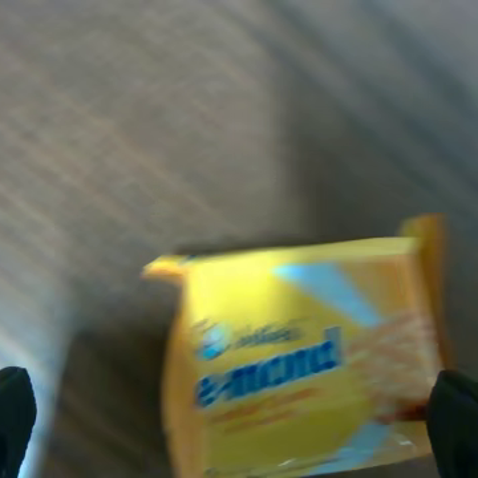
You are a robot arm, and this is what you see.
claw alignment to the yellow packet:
Right 1.9 centimetres, up 0.1 centimetres.
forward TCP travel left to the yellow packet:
0.8 centimetres.
